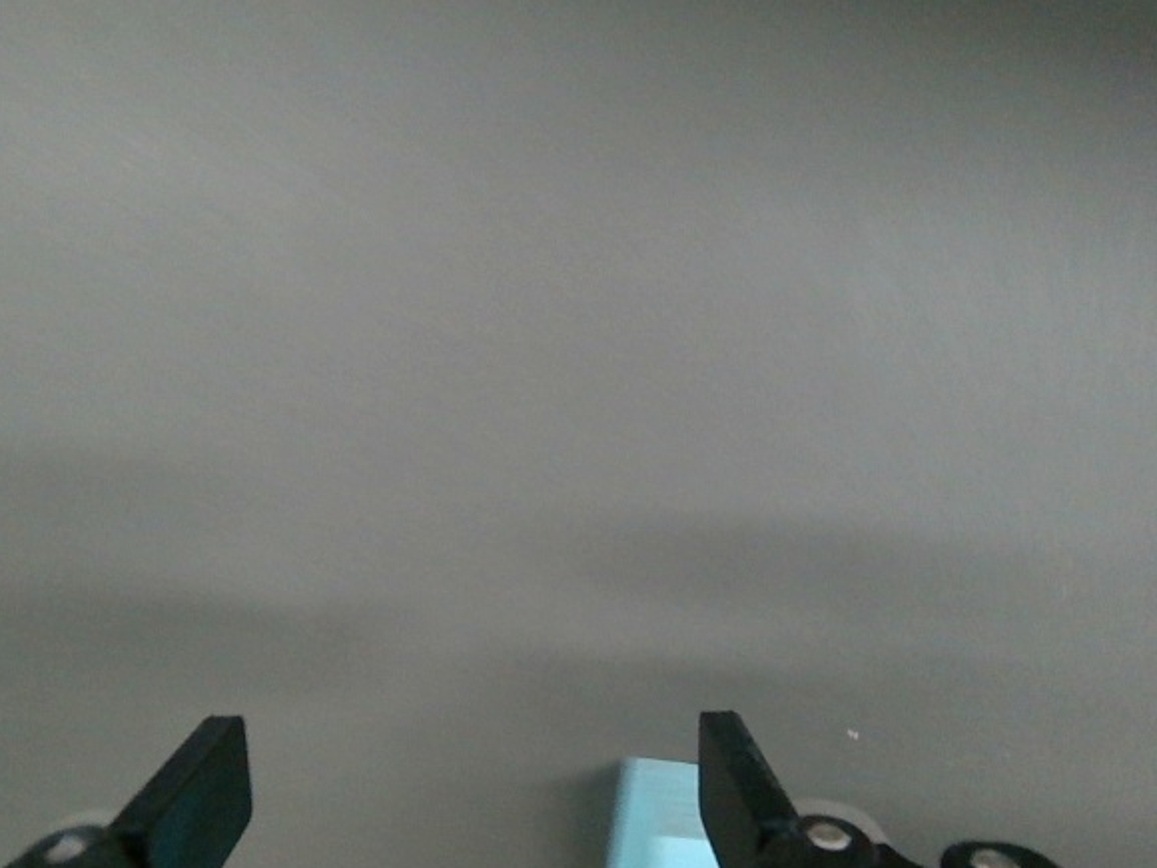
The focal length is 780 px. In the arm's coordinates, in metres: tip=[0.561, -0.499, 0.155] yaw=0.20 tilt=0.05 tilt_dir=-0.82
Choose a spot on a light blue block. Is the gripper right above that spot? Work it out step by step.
Light blue block: pixel (663, 867)
Where the gripper would land: (489, 569)
Offset right in the picture ~ 0.064 m
Offset up in the picture ~ -0.104 m
Picture right, in the arm's axes = (cos(yaw), sin(yaw)) = (cos(0.20), sin(0.20)) = (0.980, 0.199)
Picture up, in the arm's axes = (-sin(yaw), cos(yaw)) = (-0.199, 0.980)
Move = offset right * picture right + offset up * picture up = 0.064 * (0.980, 0.199) + (-0.104) * (-0.199, 0.980) = (0.083, -0.089) m
Target = tip + move = (0.561, -0.499) + (0.083, -0.089) = (0.644, -0.588) m
Length of the move = sqrt(0.083**2 + (-0.089)**2) = 0.122 m
Lined up (within 0.02 m)? 0.122 >= 0.02, so no
